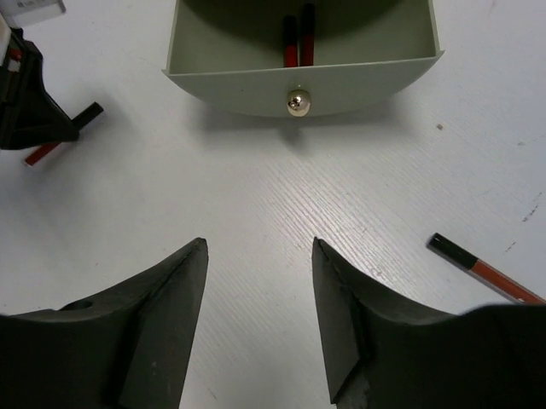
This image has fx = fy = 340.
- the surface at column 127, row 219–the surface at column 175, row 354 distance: 269 millimeters
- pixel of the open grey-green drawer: column 367, row 77
